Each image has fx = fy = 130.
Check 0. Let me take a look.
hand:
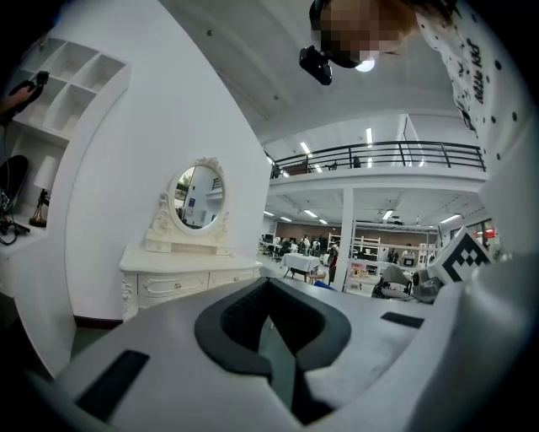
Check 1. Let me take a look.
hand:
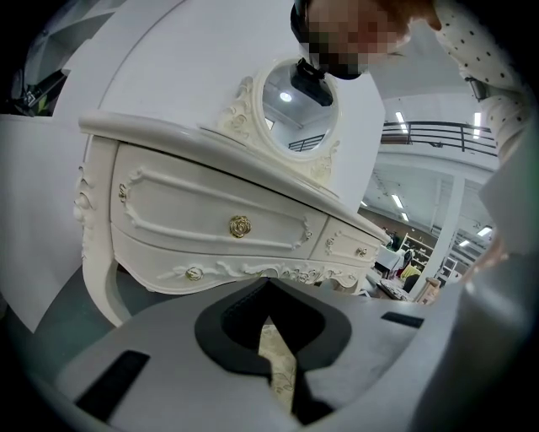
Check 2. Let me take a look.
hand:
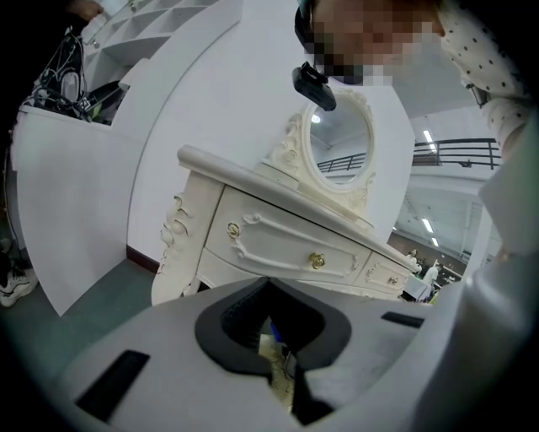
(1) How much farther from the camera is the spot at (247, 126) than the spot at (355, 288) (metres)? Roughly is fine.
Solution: 0.2 m
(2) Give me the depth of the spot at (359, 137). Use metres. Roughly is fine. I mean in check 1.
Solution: 0.7 m
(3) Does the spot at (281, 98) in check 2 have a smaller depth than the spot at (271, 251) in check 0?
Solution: yes
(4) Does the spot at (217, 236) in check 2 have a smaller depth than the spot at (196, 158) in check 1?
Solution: no
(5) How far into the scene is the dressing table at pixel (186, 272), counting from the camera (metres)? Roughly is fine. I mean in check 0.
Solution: 0.6 m
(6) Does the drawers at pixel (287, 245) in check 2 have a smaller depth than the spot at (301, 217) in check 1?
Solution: yes
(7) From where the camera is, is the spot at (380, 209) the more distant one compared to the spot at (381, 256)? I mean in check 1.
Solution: yes
